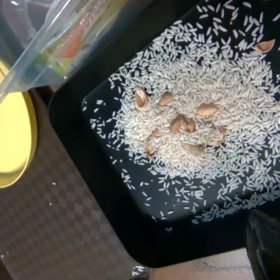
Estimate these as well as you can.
The photo places the rice crumbs seen at x=205, y=132 at a depth of 8.6 inches.
The z-distance from the camera to pixel x=271, y=110 is 7.7 inches.
The vector from pixel x=279, y=127 to the rice crumbs seen at x=205, y=132 has a length of 2.1 inches.
The distance between the lens and pixel x=146, y=56 is 8.8 inches.
The estimated depth of pixel x=279, y=127 from the camera is 7.8 inches.
The camera depth at pixel x=252, y=261 is 3.7 inches.
The distance from pixel x=239, y=267 to pixel x=146, y=56 is 8.3 inches.
As far as I can tell, pixel x=227, y=145 is 8.5 inches from the camera.
